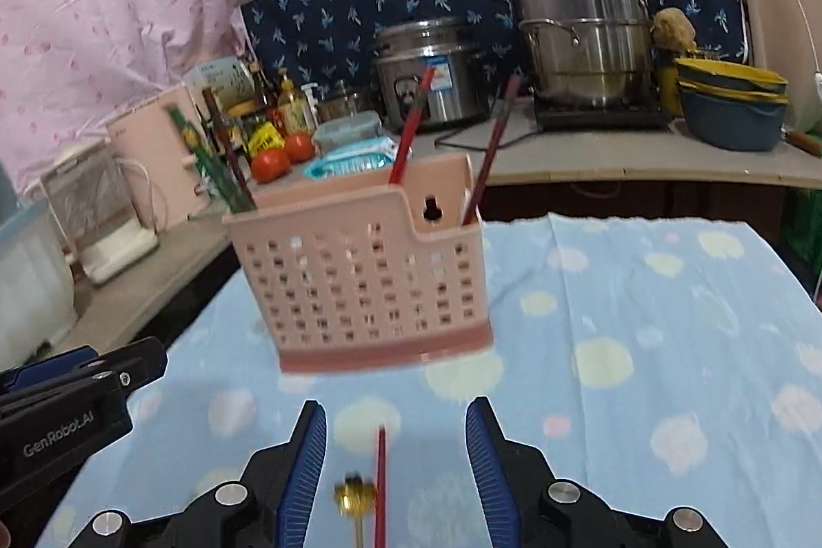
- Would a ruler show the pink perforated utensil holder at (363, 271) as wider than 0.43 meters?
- no
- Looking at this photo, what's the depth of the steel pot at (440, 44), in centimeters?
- Close to 78.9 centimeters.
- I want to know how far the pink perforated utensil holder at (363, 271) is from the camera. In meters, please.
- Looks like 0.305 meters.
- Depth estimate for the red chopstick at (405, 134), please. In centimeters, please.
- 30.4 centimeters.
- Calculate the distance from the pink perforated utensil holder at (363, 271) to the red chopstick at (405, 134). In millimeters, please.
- I get 108 millimeters.
